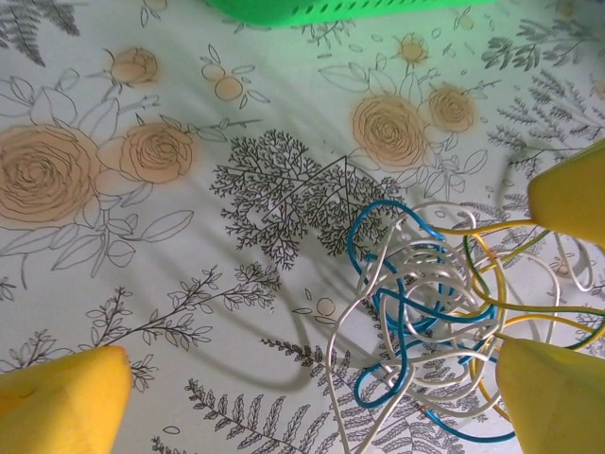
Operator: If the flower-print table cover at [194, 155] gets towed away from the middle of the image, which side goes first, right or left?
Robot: Left.
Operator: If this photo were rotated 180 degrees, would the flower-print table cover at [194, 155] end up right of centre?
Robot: Yes.
